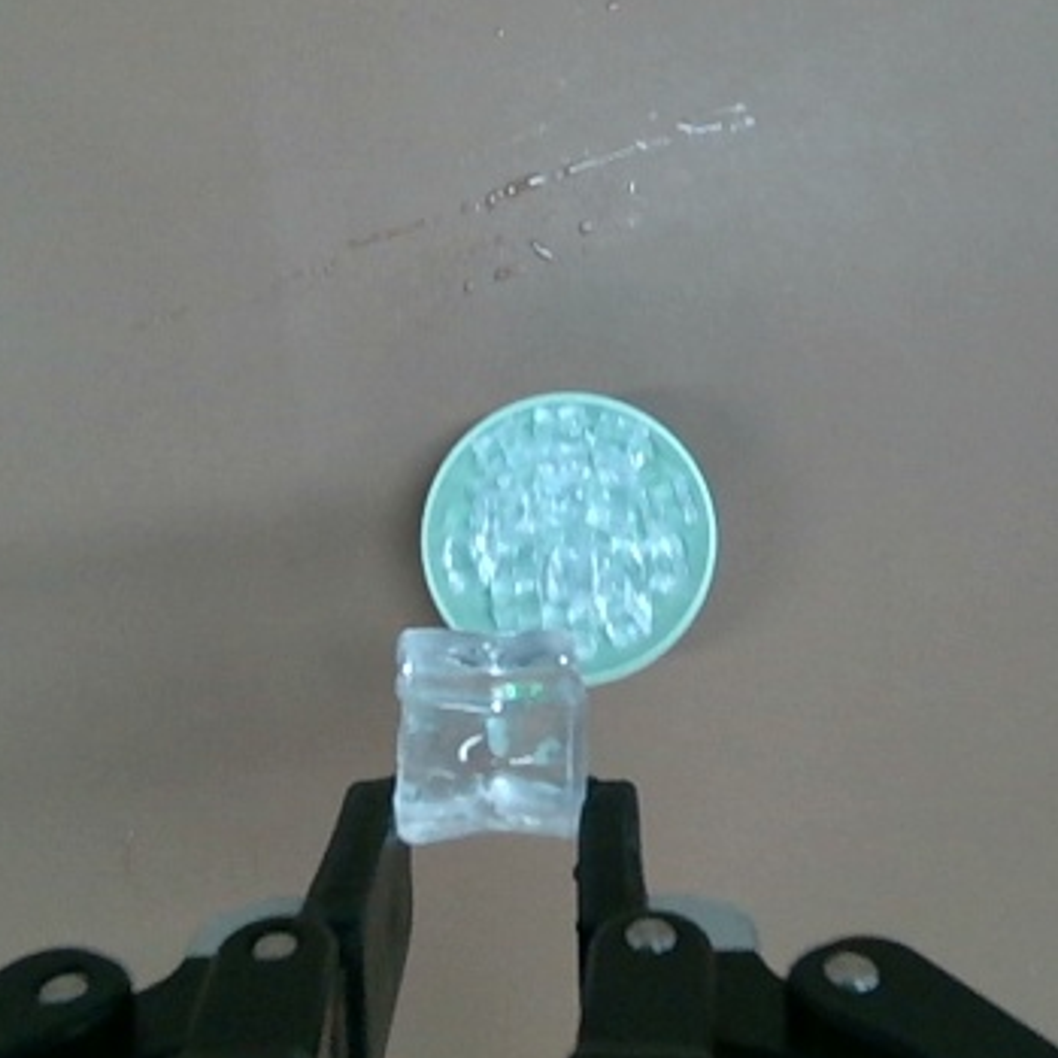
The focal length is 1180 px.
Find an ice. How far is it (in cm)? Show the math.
Location: (489, 701)
Opposite edges: (490, 827), (494, 636)
Span in the image = √((494 - 490)² + (827 - 636)²) = 191 px
Real span ≈ 2.7 cm
Distance from the camera = focal length · real span / span in the image = 1180 · 2.7 / 191 = 16.7 cm
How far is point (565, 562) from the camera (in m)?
0.545
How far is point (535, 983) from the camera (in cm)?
60.8
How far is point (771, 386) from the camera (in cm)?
57.9
